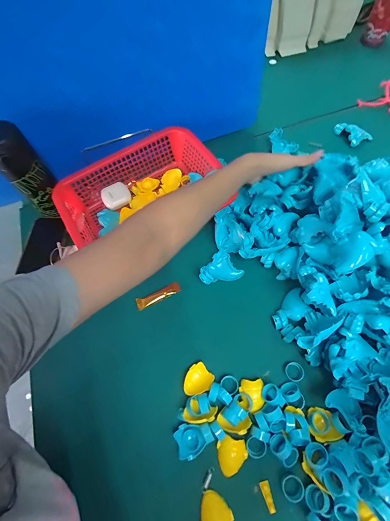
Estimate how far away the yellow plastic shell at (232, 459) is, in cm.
33.8
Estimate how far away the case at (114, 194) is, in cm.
50.4
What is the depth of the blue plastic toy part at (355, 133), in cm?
56.1
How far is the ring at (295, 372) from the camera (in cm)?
37.3
